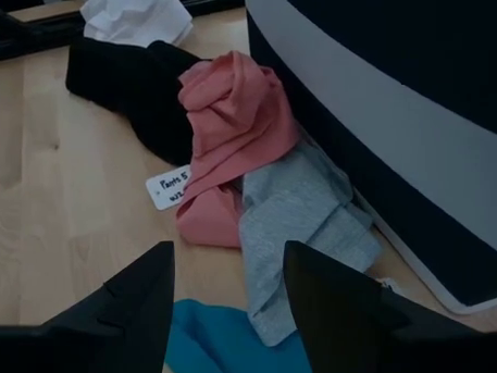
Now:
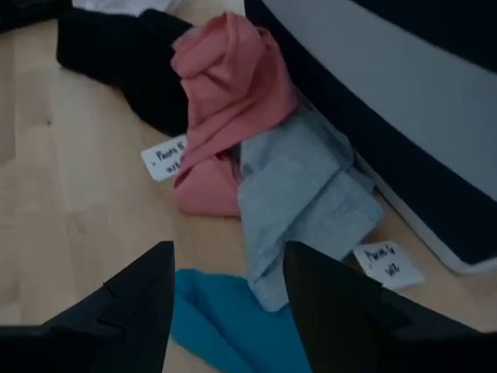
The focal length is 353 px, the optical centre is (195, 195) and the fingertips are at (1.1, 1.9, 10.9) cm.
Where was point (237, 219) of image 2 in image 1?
[238, 250]
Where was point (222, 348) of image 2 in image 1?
out of view
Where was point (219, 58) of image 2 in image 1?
[225, 94]
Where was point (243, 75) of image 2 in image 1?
[247, 111]
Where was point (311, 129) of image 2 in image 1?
[312, 165]
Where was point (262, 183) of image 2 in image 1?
[263, 215]
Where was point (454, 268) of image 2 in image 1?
[451, 307]
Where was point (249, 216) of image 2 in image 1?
[249, 248]
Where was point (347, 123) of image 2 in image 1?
[347, 161]
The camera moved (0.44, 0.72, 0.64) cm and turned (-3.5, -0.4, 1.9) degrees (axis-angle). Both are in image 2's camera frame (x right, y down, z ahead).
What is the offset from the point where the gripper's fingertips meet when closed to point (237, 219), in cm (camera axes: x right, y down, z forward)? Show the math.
In image 1: (238, 250)
Lens distortion: small
Without the rotation = (238, 250) rotated by (3.5, 0.4, -1.9) degrees = (242, 227)
Disparity in y = 227 − 219 = 8 px, too small to triangulate
Depth ≈ 30.1 cm
Right of the camera = (x − centre x) × depth / focal length = (237 − 195) × 30.1 / 353 = 3.6 cm
Down from the camera = (y − centre y) × depth / focal length = (219 − 195) × 30.1 / 353 = 2.0 cm
Offset = (right, down, depth) − fingertips = (3.6, 2.0, 30.1) − (1.1, 1.9, 10.9) = (2.5, 0.1, 19.2) cm
If I closed now, would that point be between the fingertips? no
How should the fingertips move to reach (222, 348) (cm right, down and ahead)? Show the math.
In image 1: out of view, so can't triangulate
Depth ≈ 23.3 cm
Right of the camera = (x − centre x) × depth / focal length = (222 − 195) × 23.3 / 353 = 1.8 cm
Down from the camera = (y − centre y) × depth / focal length = (348 − 195) × 23.3 / 353 = 10.1 cm
Offset = (right, down, depth) − fingertips = (1.8, 10.1, 23.3) − (1.1, 1.9, 10.9) = (0.7, 8.2, 12.4) cm
If I closed now, would that point be between the fingertips? no
